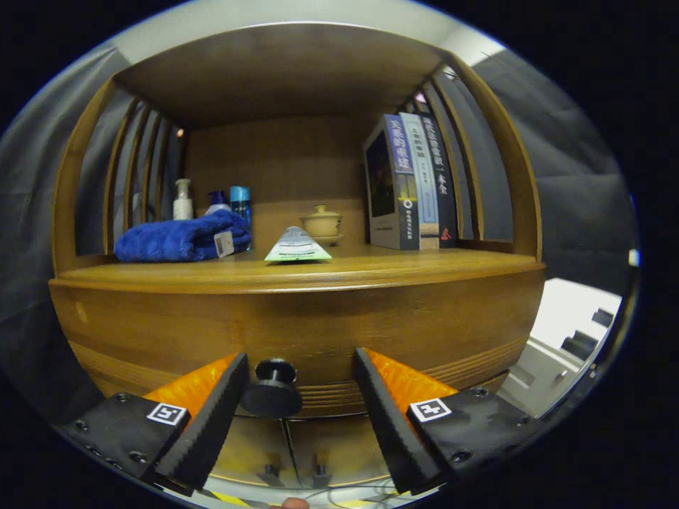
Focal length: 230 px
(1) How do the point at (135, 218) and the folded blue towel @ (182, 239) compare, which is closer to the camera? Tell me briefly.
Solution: It looks like the folded blue towel @ (182, 239) is nearer.
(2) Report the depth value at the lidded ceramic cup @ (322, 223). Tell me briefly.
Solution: Depth: 18.3 inches.
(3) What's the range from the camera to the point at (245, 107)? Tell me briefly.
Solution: 16.9 inches from the camera.
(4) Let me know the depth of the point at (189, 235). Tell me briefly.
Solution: It's about 9.4 inches away.
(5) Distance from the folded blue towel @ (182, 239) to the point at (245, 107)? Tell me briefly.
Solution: Best guess: 17.7 inches.
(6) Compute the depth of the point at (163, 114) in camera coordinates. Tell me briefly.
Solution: It's about 13.1 inches away.
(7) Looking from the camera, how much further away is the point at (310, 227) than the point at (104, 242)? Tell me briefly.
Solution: By about 9.6 inches.
